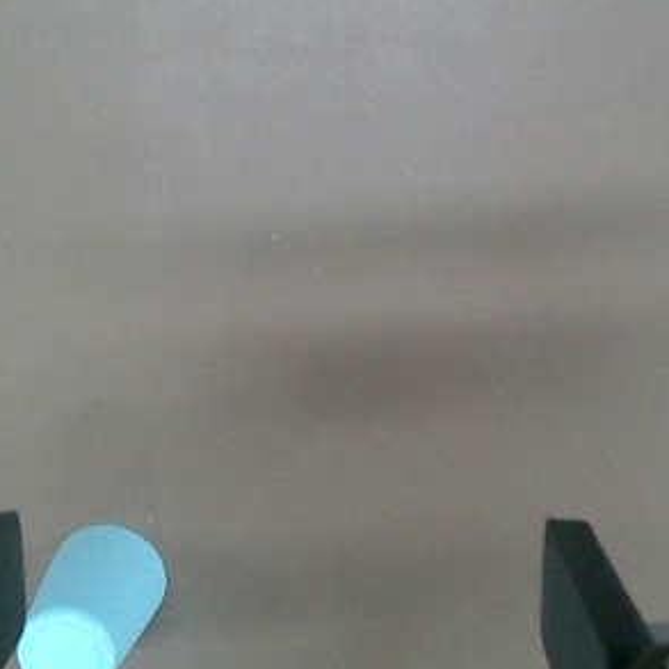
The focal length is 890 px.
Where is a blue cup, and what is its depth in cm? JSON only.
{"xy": [92, 615], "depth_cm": 49.7}
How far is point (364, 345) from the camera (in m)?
0.549
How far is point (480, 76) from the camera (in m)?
0.523
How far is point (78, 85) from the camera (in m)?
0.530
